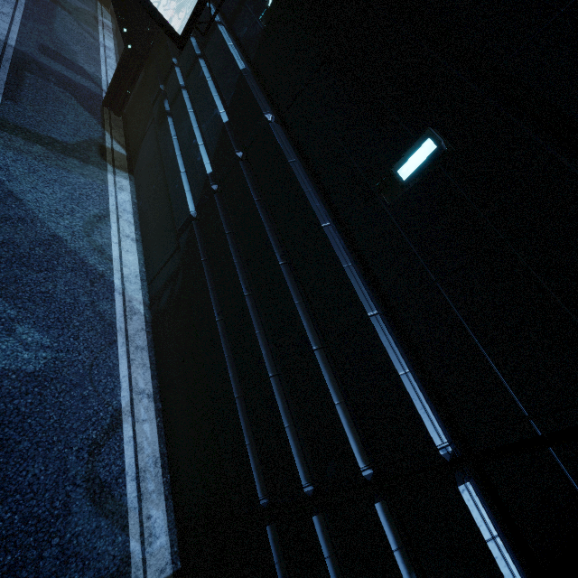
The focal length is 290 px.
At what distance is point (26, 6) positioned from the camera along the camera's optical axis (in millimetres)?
12242

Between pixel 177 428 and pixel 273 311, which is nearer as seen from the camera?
pixel 273 311

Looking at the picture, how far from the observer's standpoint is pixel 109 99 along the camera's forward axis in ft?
39.2

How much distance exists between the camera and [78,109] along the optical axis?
35.7 feet

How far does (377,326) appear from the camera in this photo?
346 cm

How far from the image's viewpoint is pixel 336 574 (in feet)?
11.1

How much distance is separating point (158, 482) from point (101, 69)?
17249 millimetres

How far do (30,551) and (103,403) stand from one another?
2368 mm

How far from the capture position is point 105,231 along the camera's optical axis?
8.68 meters

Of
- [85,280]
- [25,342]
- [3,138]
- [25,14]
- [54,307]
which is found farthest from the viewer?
[25,14]

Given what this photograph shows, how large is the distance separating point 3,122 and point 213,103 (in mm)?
6574

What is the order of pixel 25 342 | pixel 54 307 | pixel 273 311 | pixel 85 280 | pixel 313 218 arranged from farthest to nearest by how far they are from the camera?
pixel 85 280, pixel 54 307, pixel 25 342, pixel 273 311, pixel 313 218

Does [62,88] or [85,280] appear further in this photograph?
[62,88]

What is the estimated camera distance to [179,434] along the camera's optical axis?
629 centimetres

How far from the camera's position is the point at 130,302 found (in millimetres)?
7973

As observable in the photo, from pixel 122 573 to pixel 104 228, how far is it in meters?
8.17

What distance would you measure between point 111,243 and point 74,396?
178 inches

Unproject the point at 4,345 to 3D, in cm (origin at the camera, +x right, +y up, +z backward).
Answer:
(-553, -110, -561)

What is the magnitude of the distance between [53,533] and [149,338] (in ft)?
13.3

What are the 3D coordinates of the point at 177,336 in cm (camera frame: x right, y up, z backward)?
(-269, -114, -696)

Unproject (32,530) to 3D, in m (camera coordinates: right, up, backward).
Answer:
(-4.08, -3.85, -4.60)

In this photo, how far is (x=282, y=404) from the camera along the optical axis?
4.29m

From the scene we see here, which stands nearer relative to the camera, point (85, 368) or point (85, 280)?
point (85, 368)
